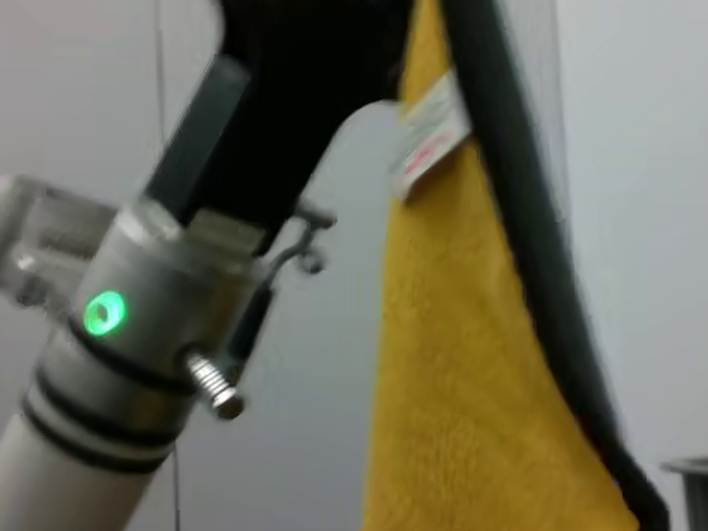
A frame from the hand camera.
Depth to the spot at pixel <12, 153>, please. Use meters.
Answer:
0.744 m.
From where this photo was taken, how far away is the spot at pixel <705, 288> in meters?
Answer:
0.742 m.
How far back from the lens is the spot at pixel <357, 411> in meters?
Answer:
0.791 m.
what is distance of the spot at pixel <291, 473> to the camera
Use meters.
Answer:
0.761 m.
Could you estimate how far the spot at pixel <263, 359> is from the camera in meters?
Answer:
0.777 m.
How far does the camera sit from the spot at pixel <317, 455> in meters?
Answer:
0.771 m.
